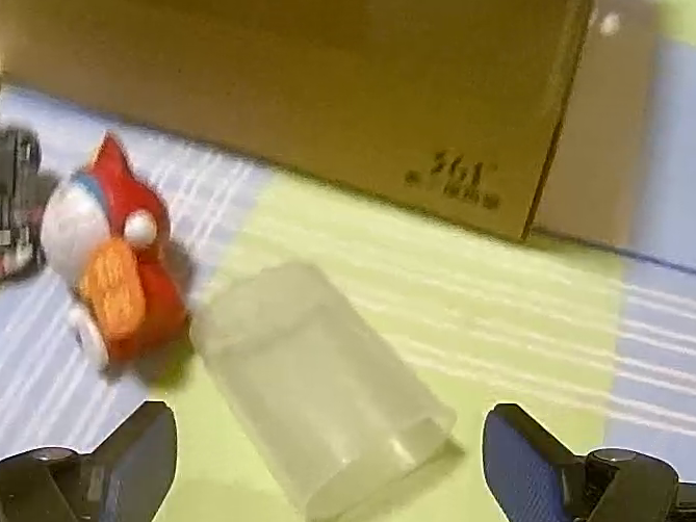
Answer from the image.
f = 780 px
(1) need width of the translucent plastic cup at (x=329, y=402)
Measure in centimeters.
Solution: ~4.8 centimeters
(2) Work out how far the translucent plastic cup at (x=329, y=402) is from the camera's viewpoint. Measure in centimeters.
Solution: ~21.8 centimeters
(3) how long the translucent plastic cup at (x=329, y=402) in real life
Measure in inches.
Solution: ~3.0 inches
